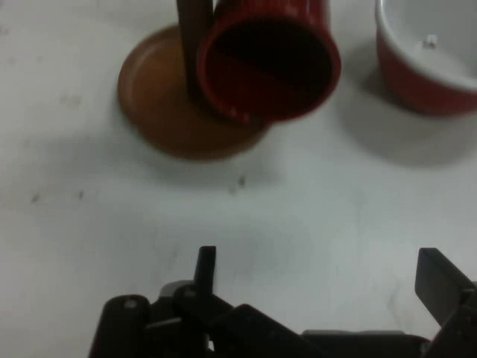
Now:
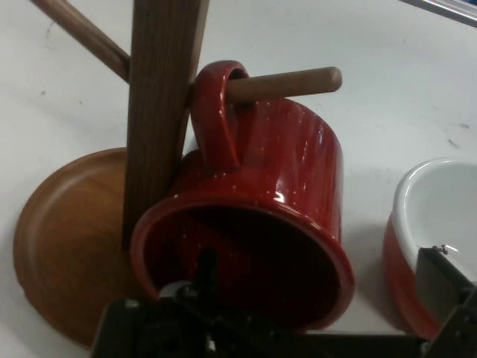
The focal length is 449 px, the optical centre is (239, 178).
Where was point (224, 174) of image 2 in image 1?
[244, 3]
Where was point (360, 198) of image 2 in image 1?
[360, 22]
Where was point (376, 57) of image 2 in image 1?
out of view
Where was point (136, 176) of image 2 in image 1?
[189, 27]
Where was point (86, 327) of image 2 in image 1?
[183, 140]
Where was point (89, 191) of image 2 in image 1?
[156, 60]
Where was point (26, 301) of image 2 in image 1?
[140, 135]
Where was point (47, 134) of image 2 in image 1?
[113, 30]
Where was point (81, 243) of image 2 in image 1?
[163, 94]
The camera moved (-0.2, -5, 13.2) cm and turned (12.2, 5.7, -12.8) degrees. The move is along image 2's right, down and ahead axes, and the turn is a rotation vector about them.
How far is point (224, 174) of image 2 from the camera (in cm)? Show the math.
In image 1: (244, 3)
Lens distortion: small
With the camera's turn undone = (244, 3) rotated by (-12.2, -5.7, 12.8) degrees = (227, 106)
Disparity in y = 106 − 174 = -68 px
Pixels from centre = 106 − 178 = -72 px
Depth = (focal length × move down − pixels from centre × move ahead) / disparity = (449 × (-5) − (-72) × 13.2) / (-68) = (-2245 − (-950.4)) / (-68) = -1294.6 / (-68) = 19.0 cm
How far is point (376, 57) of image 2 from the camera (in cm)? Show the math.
In image 1: out of view, so can't triangulate
Depth ≈ 55.3 cm
